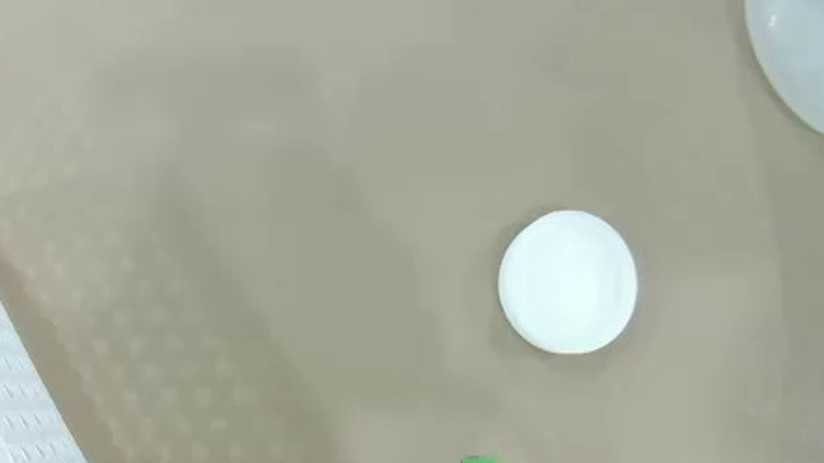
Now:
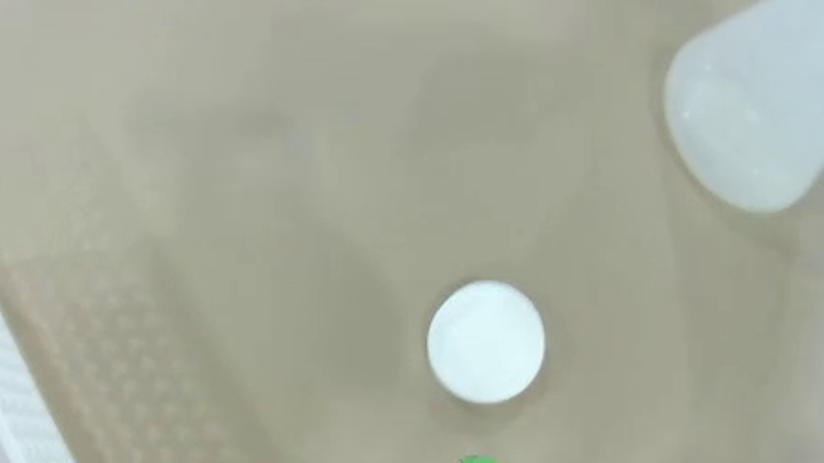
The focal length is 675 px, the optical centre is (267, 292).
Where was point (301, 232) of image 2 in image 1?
[341, 151]
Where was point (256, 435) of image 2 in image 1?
[291, 399]
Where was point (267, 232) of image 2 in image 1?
[300, 151]
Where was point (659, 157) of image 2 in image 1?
[744, 75]
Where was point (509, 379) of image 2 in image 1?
[595, 326]
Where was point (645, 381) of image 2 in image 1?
[740, 331]
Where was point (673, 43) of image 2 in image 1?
out of view
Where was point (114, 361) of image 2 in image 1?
[116, 311]
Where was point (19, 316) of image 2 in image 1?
[1, 261]
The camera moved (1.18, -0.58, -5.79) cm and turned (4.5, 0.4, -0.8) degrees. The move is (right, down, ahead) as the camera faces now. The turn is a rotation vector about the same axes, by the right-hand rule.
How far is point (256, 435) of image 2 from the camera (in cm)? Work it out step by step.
In image 1: (291, 399)
Lens distortion: small
With the camera's turn undone = (291, 399) rotated by (-4.5, -0.4, 0.8) degrees = (285, 454)
Shift in x = 285 − 256 = 29 px
Pixels from centre = 285 − 267 = 18 px
Depth = (focal length × move right − pixels from centre × move ahead) / shift = (675 × 1.18 − 18 × (-5.79)) / 29 = (796.5 − (-104.22)) / 29 = 900.72 / 29 = 31.1 cm
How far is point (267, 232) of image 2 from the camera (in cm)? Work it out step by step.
In image 1: (300, 151)
Lens distortion: small
With the camera's turn undone = (300, 151) rotated by (-4.5, -0.4, 0.8) degrees = (296, 206)
Shift in x = 296 − 267 = 29 px
Pixels from centre = 296 − 267 = 29 px
Depth = (focal length × move right − pixels from centre × move ahead) / shift = (675 × 1.18 − 29 × (-5.79)) / 29 = (796.5 − (-167.91)) / 29 = 964.41 / 29 = 33.3 cm
